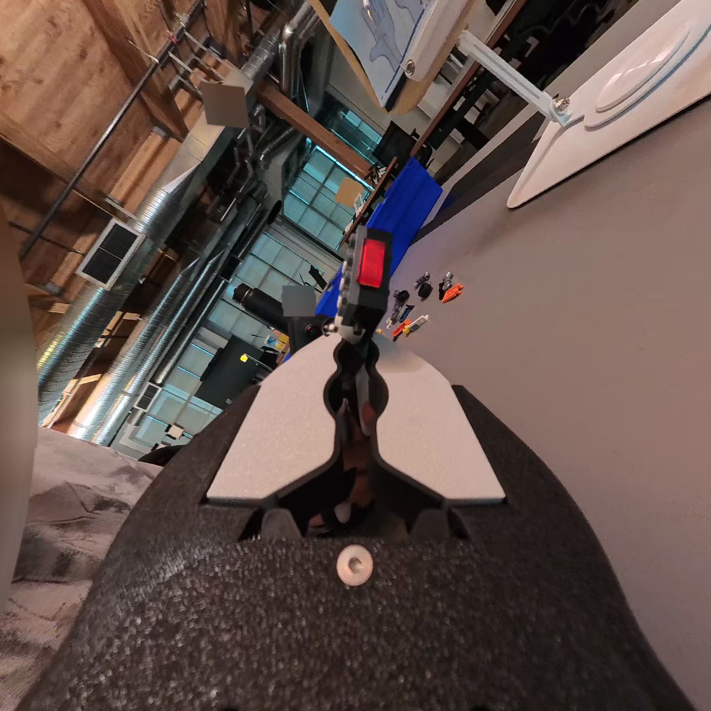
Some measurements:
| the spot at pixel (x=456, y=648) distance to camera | 1.6 inches |
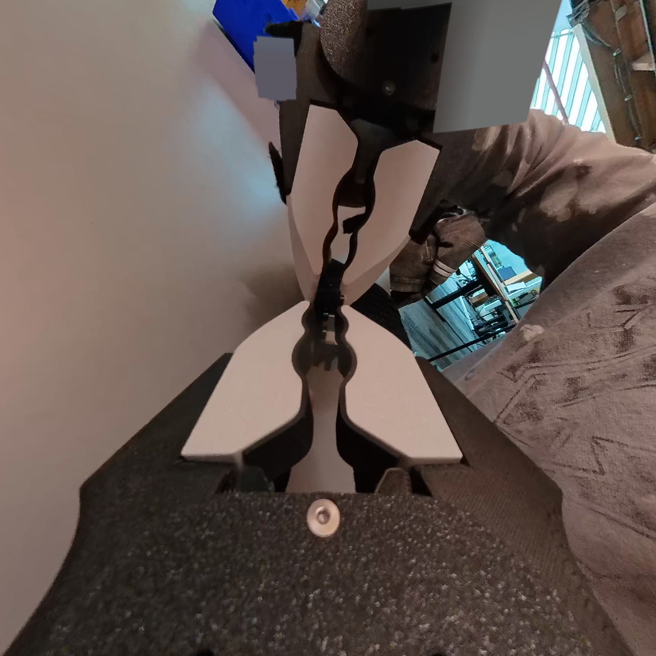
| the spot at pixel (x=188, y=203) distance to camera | 8.8 inches |
